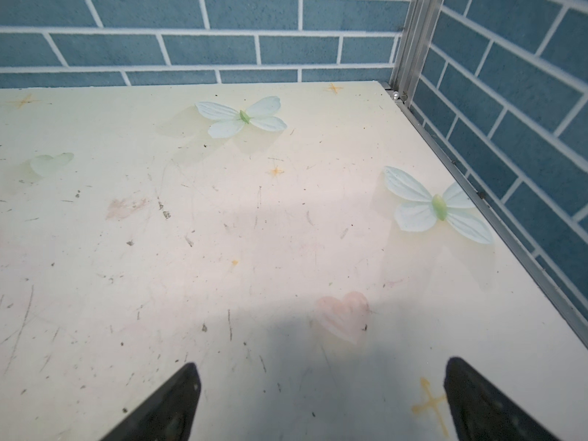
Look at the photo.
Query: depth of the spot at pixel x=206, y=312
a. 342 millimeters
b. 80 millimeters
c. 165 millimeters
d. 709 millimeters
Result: c.
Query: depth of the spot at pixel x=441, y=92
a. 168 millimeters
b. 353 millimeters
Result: b.
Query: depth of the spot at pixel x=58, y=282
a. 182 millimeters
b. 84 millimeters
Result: a.
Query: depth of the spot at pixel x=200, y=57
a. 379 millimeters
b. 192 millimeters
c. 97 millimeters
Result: a.
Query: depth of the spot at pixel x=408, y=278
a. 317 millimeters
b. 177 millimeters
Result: b.
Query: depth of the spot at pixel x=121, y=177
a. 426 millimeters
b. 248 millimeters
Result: b.
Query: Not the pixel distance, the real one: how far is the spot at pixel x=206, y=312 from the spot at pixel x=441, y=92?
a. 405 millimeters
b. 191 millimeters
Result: a.
